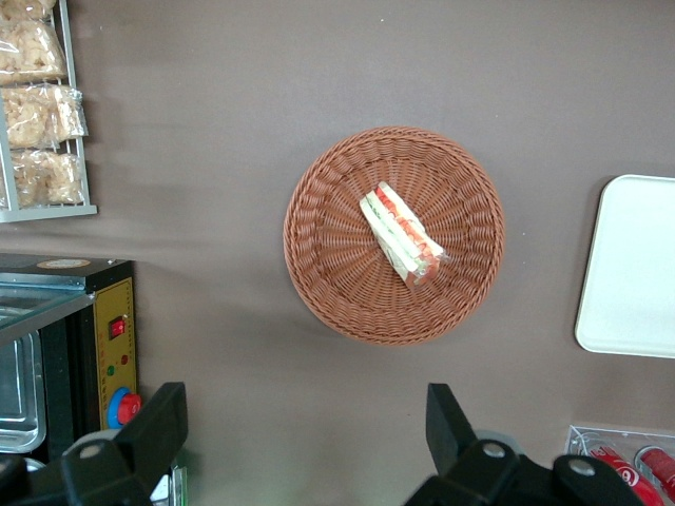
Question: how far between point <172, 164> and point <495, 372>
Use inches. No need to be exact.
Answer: Looks like 23 inches.

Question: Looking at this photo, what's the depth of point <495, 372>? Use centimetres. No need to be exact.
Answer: Estimated at 63 centimetres.

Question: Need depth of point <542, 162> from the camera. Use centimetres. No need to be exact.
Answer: The camera is 58 centimetres from point <542, 162>.

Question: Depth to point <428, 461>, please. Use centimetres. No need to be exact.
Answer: Depth: 66 centimetres.

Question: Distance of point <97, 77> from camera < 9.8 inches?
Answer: no

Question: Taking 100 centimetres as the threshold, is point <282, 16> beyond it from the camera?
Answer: no

